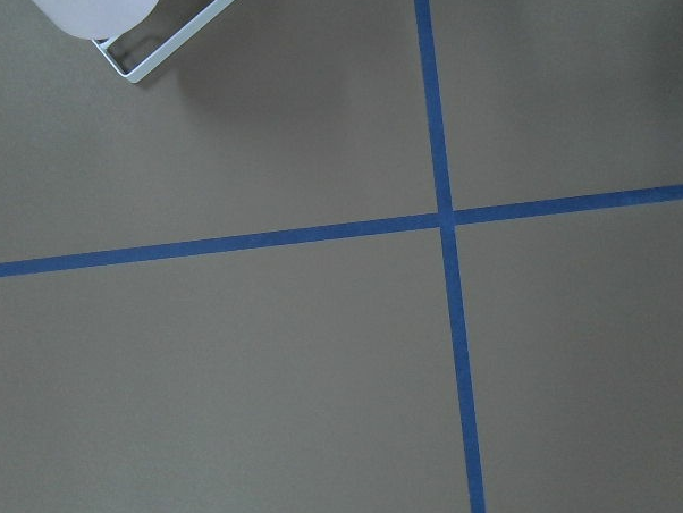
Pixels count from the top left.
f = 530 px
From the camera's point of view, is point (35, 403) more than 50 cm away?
No
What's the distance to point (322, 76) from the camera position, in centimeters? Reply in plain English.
Seen from the camera, point (322, 76) lies at a depth of 36.6 cm.
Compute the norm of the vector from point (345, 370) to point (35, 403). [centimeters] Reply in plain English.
The distance separating point (345, 370) and point (35, 403) is roughly 23.0 cm.
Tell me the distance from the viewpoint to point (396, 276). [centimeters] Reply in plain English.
In this image, the depth of point (396, 276) is roughly 36.5 cm.
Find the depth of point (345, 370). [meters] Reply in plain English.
In this image, the depth of point (345, 370) is roughly 0.368 m.
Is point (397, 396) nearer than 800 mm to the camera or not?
Yes
